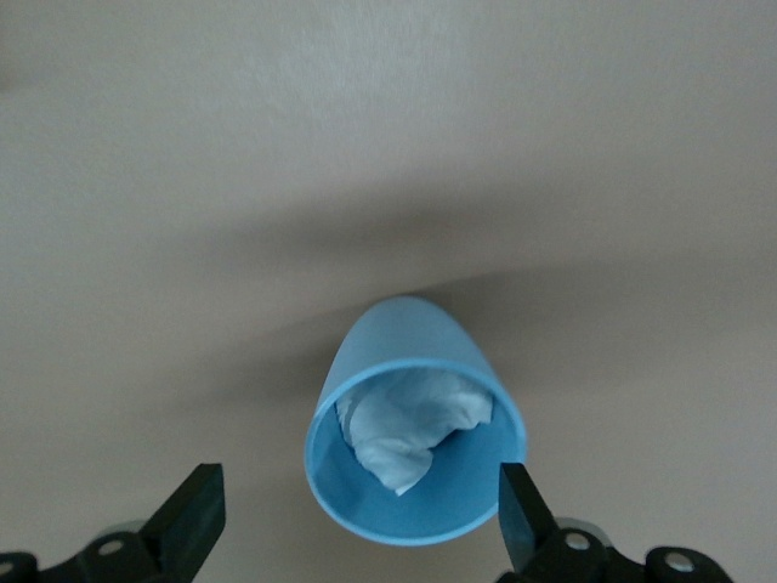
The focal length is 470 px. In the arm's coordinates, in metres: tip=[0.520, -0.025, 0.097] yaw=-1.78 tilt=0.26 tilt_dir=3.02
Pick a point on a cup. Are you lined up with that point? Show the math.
Cup: pixel (459, 492)
Going straight down, the gripper lands at: (366, 393)
Error right in the picture ≈ 0.039 m
Error up in the picture ≈ -0.035 m
Picture right, in the arm's axes = (cos(yaw), sin(yaw)) = (cos(-1.78), sin(-1.78)) = (-0.208, -0.978)
Picture up, in the arm's axes = (-sin(yaw), cos(yaw)) = (0.978, -0.208)
Move = error right * picture right + error up * picture up = 0.039 * (-0.208, -0.978) + (-0.035) * (0.978, -0.208) = (-0.042, -0.031) m
Goal = tip + move = (0.520, -0.025) + (-0.042, -0.031) = (0.478, -0.056) m
Length of the move = sqrt((-0.042)^2 + (-0.031)^2) = 0.052 m
Lined up (within 0.02 m)? 0.052 >= 0.02, so no
